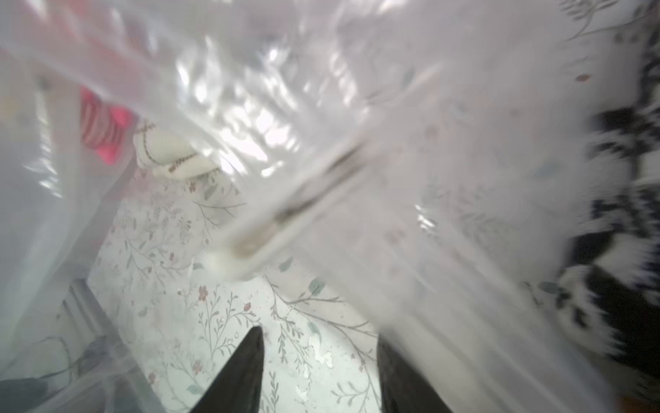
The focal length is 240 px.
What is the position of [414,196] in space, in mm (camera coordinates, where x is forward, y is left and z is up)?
(221, -75, 8)

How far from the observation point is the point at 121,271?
428mm

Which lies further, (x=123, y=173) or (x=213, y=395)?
(x=123, y=173)

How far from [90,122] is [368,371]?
1.886 ft

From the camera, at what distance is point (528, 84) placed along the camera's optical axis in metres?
0.203

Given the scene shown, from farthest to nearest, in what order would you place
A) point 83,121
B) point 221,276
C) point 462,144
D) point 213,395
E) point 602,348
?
point 83,121
point 221,276
point 462,144
point 602,348
point 213,395

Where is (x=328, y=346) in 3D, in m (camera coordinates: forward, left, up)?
(0.222, 0.002, -0.118)

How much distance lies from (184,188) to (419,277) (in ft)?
1.267

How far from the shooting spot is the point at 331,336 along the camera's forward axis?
0.730 feet

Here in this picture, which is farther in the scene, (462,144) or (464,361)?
(462,144)

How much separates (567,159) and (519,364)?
13.5cm

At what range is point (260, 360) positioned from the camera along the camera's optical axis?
0.298 ft

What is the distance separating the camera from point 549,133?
18.8cm

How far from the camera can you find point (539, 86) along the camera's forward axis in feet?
0.651

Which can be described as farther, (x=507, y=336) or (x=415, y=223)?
(x=415, y=223)

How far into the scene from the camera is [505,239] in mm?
183

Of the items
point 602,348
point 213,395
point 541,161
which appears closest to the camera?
point 213,395

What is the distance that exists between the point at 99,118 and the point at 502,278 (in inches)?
24.95

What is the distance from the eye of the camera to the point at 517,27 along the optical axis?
21.9 centimetres

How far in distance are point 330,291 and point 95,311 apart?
1.617 feet

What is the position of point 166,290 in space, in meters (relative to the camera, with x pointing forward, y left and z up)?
(0.353, 0.245, -0.116)

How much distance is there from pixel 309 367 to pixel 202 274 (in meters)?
0.192

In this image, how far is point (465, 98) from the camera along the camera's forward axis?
0.223 metres
